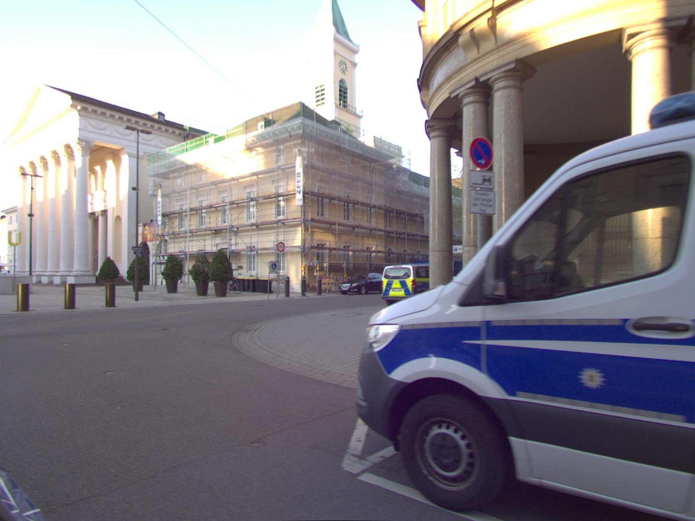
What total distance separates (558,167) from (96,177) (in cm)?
6383

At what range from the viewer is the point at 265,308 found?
64.4 feet

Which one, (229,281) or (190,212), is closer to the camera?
(229,281)

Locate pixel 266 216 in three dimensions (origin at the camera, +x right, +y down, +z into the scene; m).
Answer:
(-6.60, -3.48, 34.98)

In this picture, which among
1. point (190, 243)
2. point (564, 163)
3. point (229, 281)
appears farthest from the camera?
point (190, 243)

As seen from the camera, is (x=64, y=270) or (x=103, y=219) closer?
(x=64, y=270)

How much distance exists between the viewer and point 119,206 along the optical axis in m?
50.3

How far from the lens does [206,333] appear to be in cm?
1166

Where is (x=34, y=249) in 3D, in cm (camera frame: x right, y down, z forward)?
(-3996, -132, 5459)

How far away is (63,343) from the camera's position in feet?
30.7

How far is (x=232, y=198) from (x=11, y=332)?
28.0 meters

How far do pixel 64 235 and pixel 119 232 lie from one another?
5.66 meters

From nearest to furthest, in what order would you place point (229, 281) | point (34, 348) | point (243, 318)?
point (34, 348) < point (243, 318) < point (229, 281)

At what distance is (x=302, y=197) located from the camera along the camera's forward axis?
31.4 meters

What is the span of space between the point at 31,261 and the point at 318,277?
44655mm

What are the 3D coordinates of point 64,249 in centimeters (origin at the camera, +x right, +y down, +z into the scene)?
(-3132, -117, 4726)

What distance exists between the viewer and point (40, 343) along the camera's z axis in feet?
30.7

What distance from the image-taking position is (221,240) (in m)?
38.4

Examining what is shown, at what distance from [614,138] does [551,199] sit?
43 cm

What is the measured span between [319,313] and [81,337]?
871cm

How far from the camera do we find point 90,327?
1220 cm

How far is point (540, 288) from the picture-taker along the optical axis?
257 centimetres

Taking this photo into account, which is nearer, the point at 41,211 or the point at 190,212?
the point at 190,212
